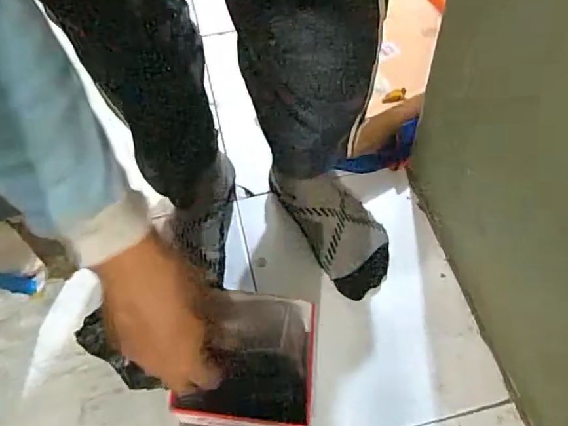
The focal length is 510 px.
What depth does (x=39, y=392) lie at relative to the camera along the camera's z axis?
2.218ft

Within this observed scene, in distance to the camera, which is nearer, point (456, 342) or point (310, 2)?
point (310, 2)

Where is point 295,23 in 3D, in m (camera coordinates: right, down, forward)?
(0.013, -0.201, 0.555)

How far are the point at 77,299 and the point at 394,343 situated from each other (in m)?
0.455

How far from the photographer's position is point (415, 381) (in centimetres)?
64.4

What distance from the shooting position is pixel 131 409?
0.646 meters

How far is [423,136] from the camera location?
69.5 cm

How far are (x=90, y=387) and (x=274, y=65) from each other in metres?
0.469

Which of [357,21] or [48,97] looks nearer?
[48,97]

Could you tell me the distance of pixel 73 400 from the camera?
0.658m

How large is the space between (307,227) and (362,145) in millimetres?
178

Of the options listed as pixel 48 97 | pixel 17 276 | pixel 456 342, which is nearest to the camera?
pixel 48 97

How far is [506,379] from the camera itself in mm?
633

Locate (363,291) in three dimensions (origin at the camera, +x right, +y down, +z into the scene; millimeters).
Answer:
(114, 112, 707)

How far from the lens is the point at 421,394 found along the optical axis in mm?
634

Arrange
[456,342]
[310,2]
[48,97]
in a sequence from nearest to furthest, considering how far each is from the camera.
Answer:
[48,97]
[310,2]
[456,342]

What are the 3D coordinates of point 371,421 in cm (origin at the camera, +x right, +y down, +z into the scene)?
(11.0, 26.3, 62.1)

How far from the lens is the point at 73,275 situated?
2.496 ft

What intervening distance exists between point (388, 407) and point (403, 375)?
4.7 cm

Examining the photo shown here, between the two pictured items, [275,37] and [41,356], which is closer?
[275,37]

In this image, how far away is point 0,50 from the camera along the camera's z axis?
0.304 m

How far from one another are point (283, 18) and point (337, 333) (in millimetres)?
402

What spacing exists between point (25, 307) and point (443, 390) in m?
0.598
